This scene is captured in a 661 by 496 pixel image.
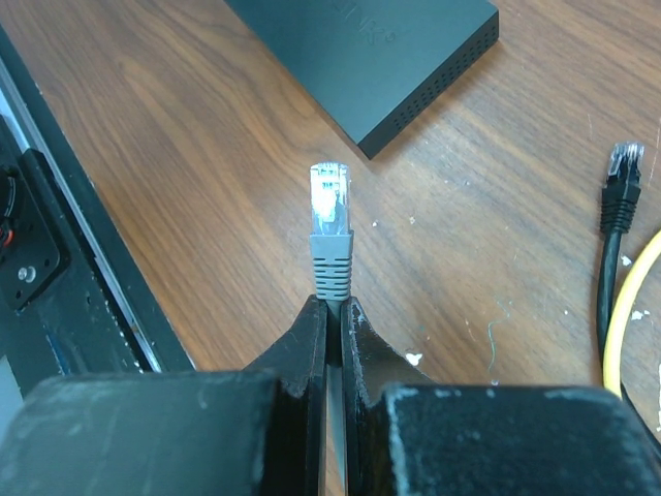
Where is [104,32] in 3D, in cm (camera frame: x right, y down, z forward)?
(-20.9, -19.8, 35.8)

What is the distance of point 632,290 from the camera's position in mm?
177

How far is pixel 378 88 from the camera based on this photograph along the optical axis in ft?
0.736

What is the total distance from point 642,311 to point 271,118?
0.241 m

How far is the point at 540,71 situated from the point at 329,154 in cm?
12.7

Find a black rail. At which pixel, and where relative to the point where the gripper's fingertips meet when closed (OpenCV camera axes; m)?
(62, 258), offset (-0.223, -0.014, 0.177)

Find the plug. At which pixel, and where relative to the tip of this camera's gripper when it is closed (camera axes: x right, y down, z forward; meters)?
(329, 202), offset (-0.001, -0.034, -0.025)

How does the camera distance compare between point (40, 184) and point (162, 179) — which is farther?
point (40, 184)

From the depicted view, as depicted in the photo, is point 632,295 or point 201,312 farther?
point 201,312

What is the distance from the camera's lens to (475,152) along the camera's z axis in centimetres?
22.5

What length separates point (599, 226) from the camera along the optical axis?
0.647 ft

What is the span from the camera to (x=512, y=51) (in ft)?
0.737

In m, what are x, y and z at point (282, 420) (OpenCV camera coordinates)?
(-0.006, 0.018, 0.043)

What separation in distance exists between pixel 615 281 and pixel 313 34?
21.4cm

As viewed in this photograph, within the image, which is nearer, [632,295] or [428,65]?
[632,295]

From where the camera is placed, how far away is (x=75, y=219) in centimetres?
34.4

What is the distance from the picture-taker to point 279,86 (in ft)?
0.919

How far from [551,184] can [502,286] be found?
0.058 m

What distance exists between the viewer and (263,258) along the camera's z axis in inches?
10.43
